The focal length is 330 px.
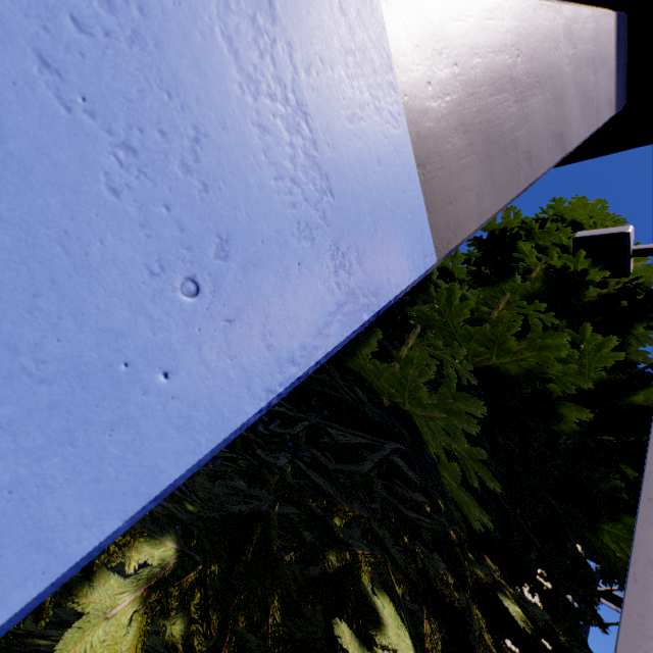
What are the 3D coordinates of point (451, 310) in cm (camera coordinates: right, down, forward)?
(120, -15, 314)

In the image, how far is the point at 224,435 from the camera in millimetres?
741

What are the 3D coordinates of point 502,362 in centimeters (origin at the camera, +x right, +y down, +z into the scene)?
(168, 35, 311)

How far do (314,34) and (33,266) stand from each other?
0.84 metres

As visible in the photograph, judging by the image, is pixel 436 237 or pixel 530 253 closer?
pixel 436 237

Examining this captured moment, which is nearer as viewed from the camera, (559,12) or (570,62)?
(559,12)

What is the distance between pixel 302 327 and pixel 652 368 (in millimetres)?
3628

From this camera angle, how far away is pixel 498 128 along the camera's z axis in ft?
5.27

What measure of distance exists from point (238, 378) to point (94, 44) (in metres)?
0.65

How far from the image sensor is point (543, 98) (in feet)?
6.61

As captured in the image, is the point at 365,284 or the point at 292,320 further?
the point at 365,284

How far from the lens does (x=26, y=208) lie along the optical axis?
0.50m

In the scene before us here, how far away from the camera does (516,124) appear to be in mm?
1760

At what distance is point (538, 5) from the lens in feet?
6.08

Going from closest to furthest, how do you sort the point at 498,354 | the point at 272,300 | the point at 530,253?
the point at 272,300
the point at 498,354
the point at 530,253

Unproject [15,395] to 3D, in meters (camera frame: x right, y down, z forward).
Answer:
(-0.48, 0.11, 0.50)

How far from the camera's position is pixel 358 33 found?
0.94 m

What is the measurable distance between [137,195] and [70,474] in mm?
501

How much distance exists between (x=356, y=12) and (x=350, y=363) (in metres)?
2.35

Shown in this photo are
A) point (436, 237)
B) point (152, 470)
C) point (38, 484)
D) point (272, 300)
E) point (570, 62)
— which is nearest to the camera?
point (38, 484)

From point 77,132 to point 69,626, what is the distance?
162 inches

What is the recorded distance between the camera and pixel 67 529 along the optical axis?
56cm

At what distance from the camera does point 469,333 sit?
3141 millimetres
